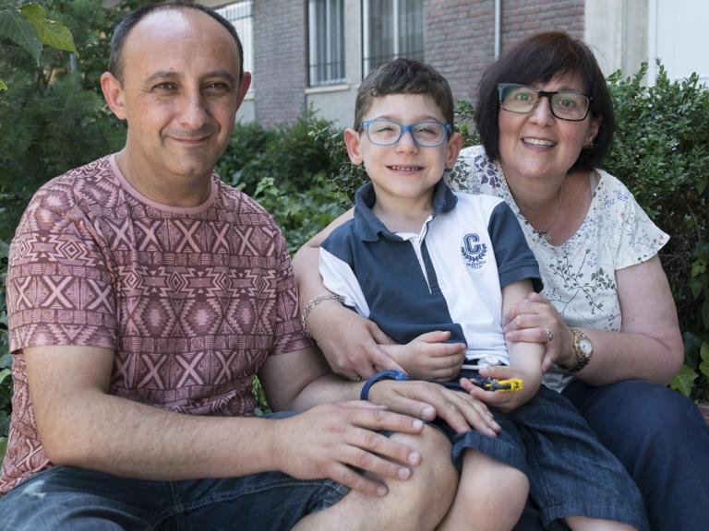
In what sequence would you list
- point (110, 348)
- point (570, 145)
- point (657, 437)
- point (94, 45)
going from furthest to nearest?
point (94, 45) → point (570, 145) → point (657, 437) → point (110, 348)

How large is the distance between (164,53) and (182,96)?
4.1 inches

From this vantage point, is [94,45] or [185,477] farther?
[94,45]

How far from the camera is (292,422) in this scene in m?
1.99

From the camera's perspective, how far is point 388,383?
2.16 m

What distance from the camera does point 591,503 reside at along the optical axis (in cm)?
210

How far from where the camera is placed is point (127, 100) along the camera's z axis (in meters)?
2.13

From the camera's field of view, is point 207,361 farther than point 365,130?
No

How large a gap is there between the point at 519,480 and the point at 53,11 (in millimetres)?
3215

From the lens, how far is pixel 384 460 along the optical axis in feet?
6.22

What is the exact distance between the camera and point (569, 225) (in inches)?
112

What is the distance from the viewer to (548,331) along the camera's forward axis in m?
2.29

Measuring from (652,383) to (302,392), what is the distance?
1.01 m

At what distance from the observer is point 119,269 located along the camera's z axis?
2.04 metres

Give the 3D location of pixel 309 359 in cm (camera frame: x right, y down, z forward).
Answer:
(-12, 26, 243)

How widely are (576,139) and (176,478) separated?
1590 millimetres

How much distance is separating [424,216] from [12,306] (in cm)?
115

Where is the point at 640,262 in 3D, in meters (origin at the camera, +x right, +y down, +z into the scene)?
(0.88, -0.01, 2.73)

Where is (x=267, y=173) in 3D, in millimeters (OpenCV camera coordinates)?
(-888, -935, 9023)

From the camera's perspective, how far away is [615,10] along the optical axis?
875 cm

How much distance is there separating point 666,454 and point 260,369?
109cm

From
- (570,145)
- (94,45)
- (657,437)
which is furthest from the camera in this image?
(94,45)
